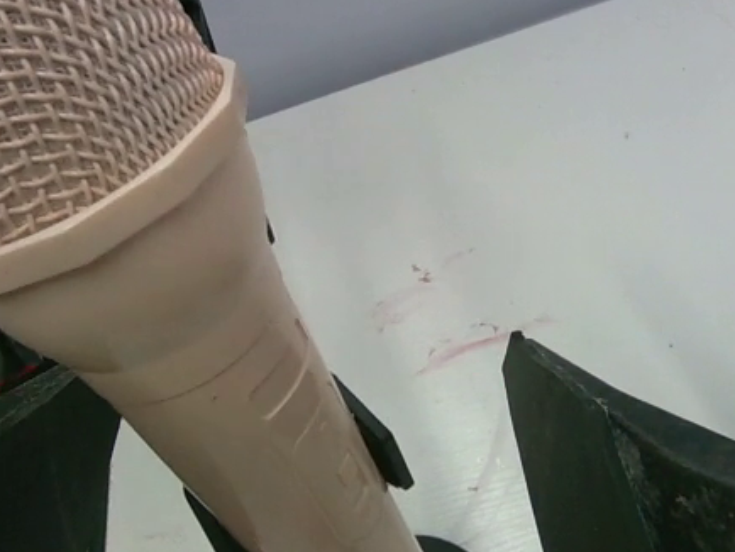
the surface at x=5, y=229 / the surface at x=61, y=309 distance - 1.2 centimeters
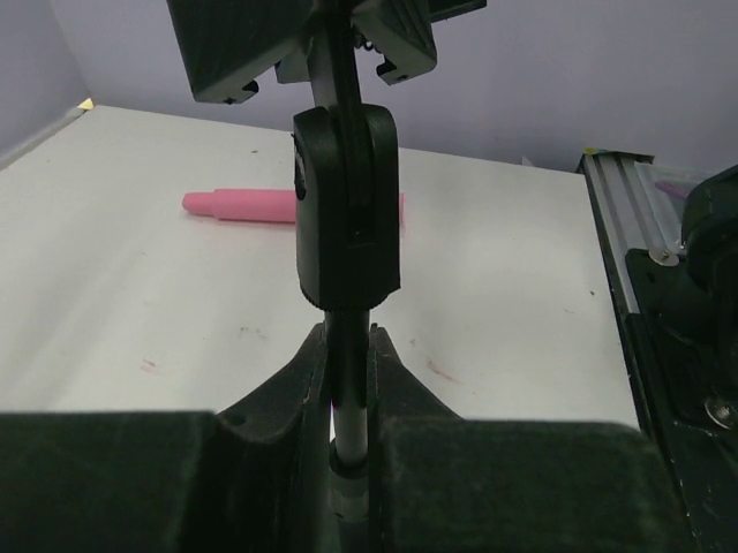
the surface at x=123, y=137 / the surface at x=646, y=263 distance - 65.8 centimeters
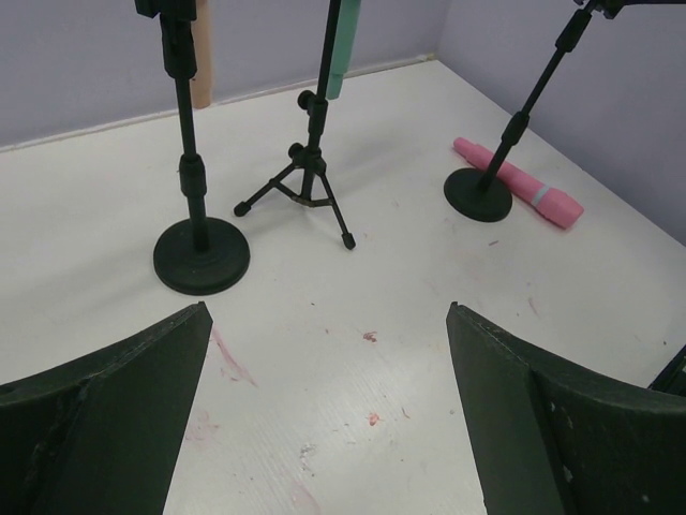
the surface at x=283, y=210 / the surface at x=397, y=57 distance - 54.0 centimeters
